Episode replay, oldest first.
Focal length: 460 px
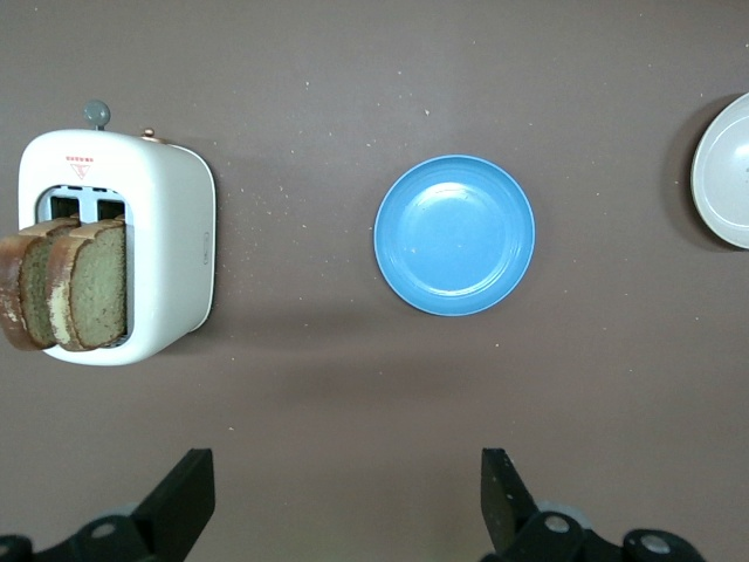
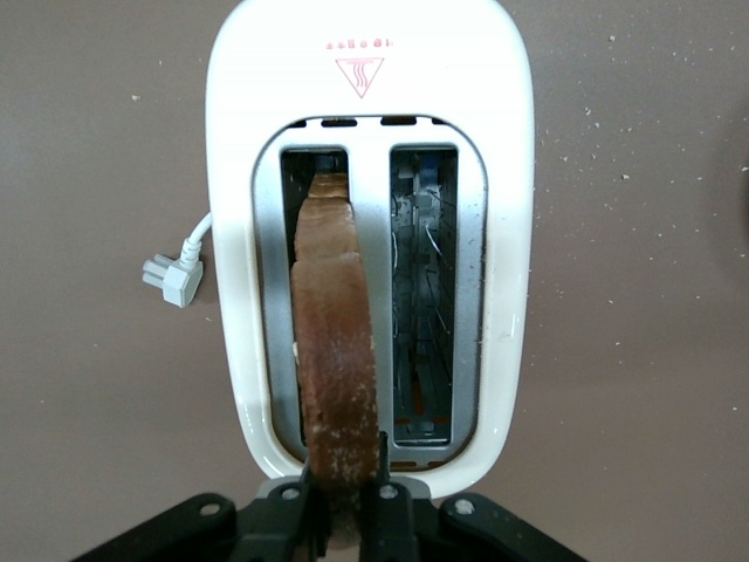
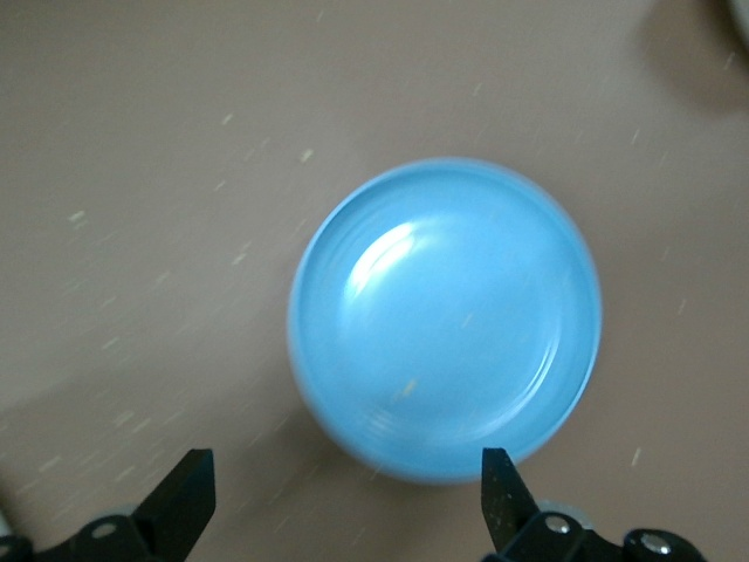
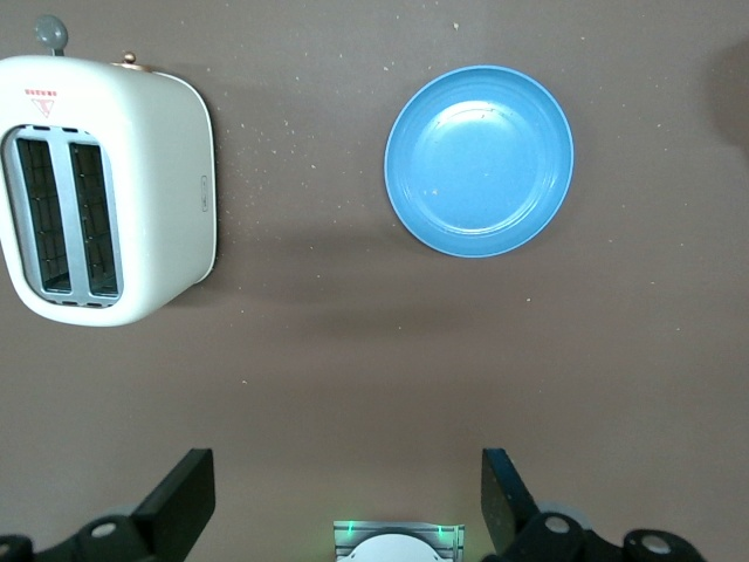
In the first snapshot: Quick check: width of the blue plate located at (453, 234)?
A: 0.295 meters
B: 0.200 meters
B
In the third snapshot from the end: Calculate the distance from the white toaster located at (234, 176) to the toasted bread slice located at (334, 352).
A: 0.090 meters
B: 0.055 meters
A
